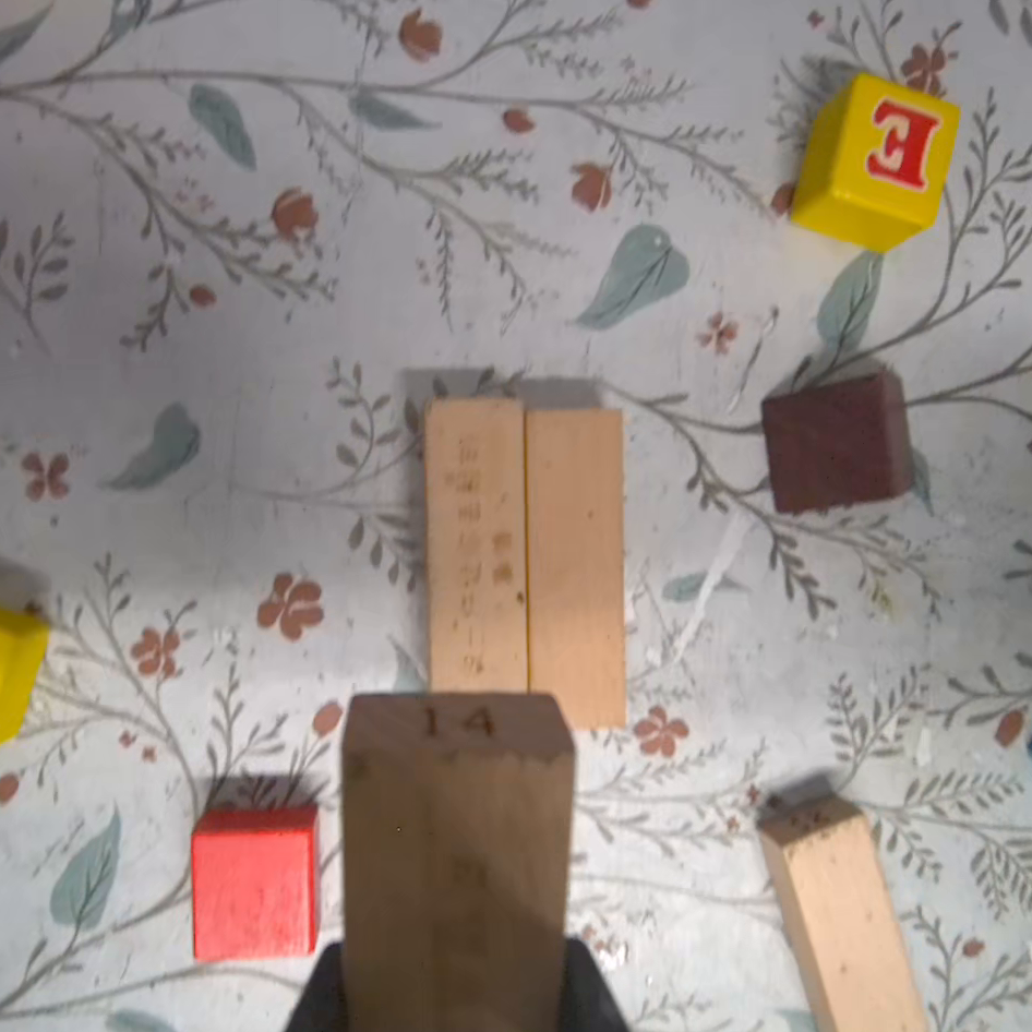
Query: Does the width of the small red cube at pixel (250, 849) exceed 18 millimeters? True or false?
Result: True
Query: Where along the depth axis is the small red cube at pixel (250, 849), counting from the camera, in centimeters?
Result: The camera is 18.0 centimeters from the small red cube at pixel (250, 849).
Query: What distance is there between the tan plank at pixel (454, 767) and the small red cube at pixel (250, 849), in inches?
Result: It comes to 4.9 inches.
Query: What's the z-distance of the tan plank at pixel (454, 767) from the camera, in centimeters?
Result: Looks like 7.6 centimeters.
